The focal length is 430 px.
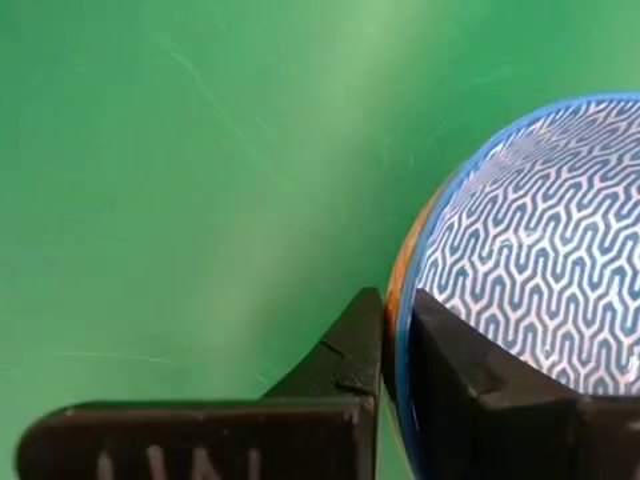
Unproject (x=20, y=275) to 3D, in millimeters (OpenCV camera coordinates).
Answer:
(-100, 12, 155)

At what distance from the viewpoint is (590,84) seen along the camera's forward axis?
0.203 metres

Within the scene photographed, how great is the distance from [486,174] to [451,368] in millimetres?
71

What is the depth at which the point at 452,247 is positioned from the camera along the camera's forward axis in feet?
0.404

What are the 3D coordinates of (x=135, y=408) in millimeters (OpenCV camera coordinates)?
(-15, 14, 37)

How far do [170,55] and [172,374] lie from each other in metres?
0.122

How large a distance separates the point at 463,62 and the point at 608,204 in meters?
0.102

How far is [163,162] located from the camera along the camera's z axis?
0.169 m

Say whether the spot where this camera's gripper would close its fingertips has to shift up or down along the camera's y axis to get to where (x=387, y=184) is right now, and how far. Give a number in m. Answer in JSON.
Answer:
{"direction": "up", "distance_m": 0.042}

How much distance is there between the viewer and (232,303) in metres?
0.161

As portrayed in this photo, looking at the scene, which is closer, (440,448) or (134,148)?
(440,448)

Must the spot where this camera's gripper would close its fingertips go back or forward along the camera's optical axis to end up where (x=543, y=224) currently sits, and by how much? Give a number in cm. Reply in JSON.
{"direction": "forward", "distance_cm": 2.0}

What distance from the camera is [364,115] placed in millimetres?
184

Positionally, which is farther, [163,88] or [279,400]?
[163,88]

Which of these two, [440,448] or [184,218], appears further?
[184,218]

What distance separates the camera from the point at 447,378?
70 millimetres

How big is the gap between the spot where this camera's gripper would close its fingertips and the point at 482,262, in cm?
3.4

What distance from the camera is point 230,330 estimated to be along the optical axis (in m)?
0.159

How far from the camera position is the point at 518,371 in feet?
0.212

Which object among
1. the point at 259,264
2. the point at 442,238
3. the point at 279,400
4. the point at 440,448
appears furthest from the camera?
the point at 259,264

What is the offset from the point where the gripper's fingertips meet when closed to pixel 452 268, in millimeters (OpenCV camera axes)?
(17, -11, 15)

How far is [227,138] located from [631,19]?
0.717 ft

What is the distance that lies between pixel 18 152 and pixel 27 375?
77mm

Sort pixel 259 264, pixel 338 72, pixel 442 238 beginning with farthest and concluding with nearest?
pixel 338 72 → pixel 259 264 → pixel 442 238

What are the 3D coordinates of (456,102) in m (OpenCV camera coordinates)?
(0.061, -0.062, 0.191)

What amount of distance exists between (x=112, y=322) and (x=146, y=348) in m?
0.014

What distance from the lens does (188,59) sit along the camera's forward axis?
0.588 feet
